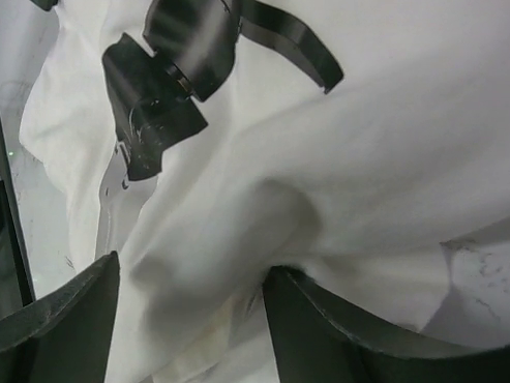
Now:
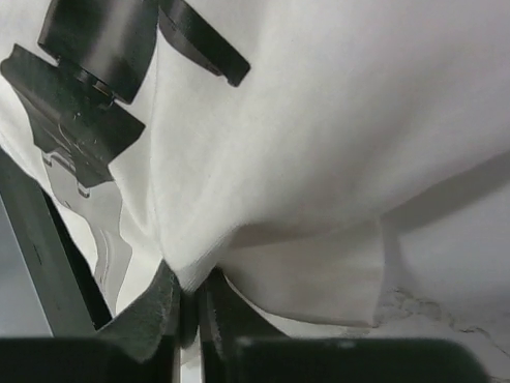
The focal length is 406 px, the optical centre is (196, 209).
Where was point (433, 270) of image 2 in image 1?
out of view
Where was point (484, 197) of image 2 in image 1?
out of view
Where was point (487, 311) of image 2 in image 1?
out of view
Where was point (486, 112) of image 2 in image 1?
out of view
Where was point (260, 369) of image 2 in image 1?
on the gripper
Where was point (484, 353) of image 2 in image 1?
on the gripper
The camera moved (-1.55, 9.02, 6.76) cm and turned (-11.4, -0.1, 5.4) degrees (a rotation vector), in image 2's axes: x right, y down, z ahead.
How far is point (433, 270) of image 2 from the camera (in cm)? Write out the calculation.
Match in image 1: out of view, so can't triangulate
Depth by eye: about 10.9 cm
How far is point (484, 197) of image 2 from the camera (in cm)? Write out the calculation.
Match in image 1: out of view, so can't triangulate
Depth by eye: about 9.6 cm
